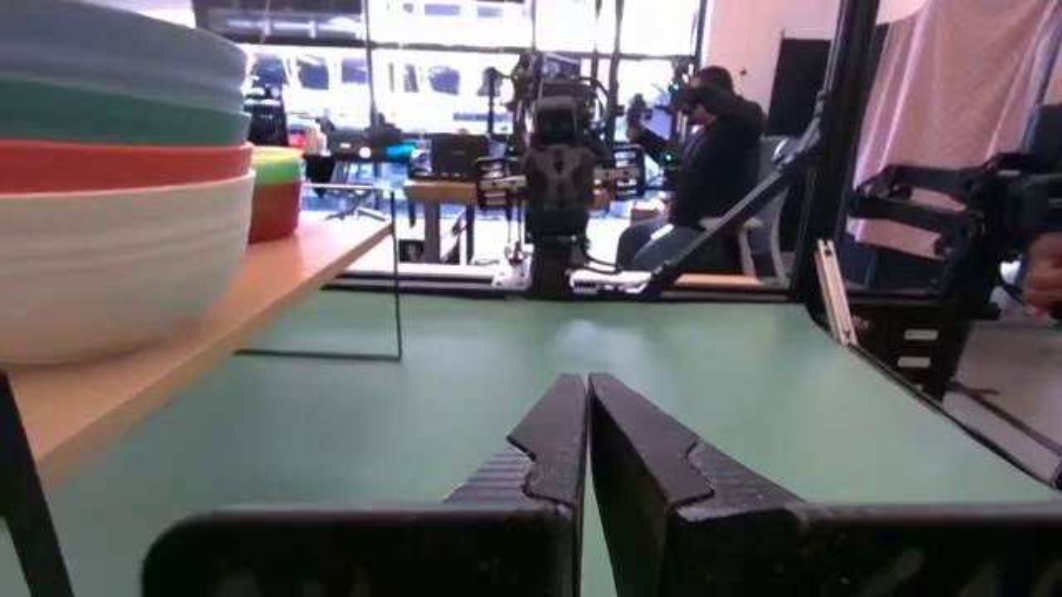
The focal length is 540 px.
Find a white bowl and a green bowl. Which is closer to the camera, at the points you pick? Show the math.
White bowl: at (120, 257), depth ~ 19.3 cm
Green bowl: at (50, 113), depth ~ 16.6 cm
Depths: 16.6 < 19.3
Closer to the camera: green bowl
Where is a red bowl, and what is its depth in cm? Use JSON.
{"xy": [277, 198], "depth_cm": 43.5}
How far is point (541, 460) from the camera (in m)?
0.068
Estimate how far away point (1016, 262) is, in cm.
75.9
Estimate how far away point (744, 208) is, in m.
0.740
